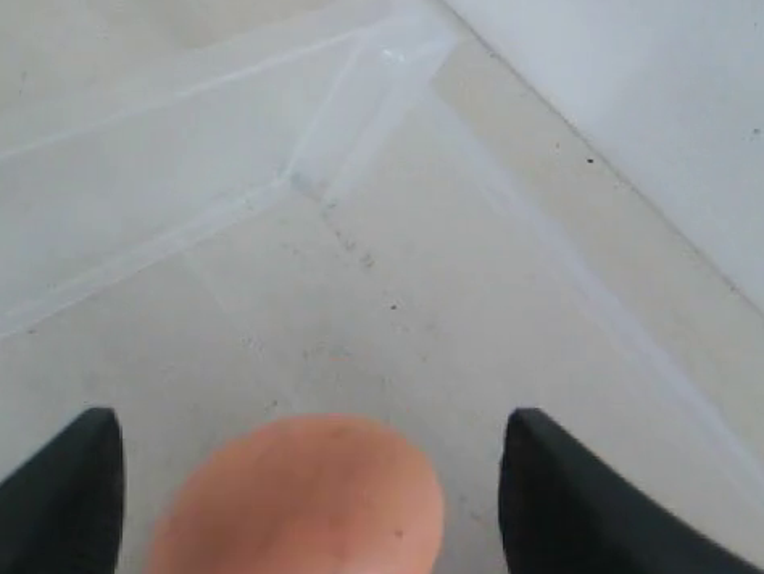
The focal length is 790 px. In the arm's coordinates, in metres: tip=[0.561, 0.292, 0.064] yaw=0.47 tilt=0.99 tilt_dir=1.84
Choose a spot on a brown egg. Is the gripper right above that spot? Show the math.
Brown egg: pixel (298, 534)
Where the gripper would land: (273, 511)
Error right in the picture: about 0.004 m
Error up in the picture: about -0.003 m
Picture right, in the arm's axes = (cos(yaw), sin(yaw)) = (cos(0.47), sin(0.47)) = (0.892, 0.453)
Picture up, in the arm's axes = (-sin(yaw), cos(yaw)) = (-0.453, 0.892)
Move = error right * picture right + error up * picture up = 0.004 * (0.892, 0.453) + (-0.003) * (-0.453, 0.892) = (0.005, -0.001) m
Target = tip + move = (0.561, 0.292) + (0.005, -0.001) = (0.566, 0.291) m
Distance to move = sqrt(0.005^2 + (-0.001)^2) = 0.005 m
Lined up (within 0.02 m)? 0.005 < 0.02, so yes
